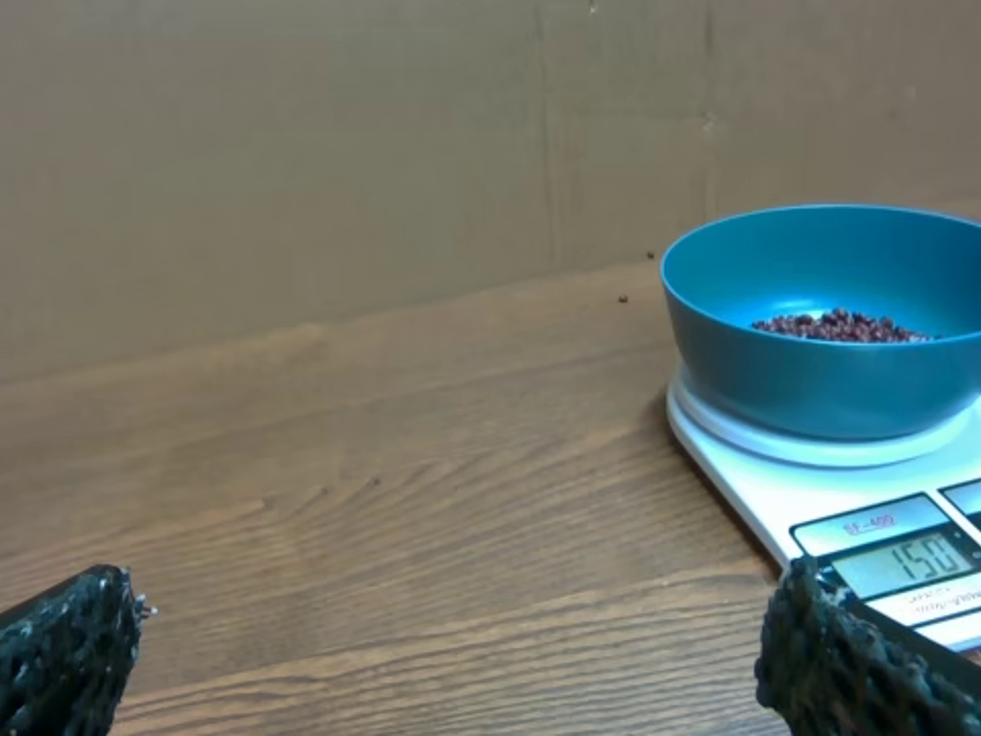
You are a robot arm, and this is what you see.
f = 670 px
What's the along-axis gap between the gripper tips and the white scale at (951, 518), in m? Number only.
0.156
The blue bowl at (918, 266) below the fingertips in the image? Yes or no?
no
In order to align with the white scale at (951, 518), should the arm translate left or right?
right
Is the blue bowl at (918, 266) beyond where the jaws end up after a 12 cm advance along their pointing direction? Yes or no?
yes
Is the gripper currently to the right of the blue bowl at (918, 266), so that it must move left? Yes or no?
no
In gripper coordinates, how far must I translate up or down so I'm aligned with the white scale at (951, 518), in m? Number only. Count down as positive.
0.110
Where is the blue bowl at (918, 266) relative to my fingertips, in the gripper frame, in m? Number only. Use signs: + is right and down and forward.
0.254, 0.037, 0.283
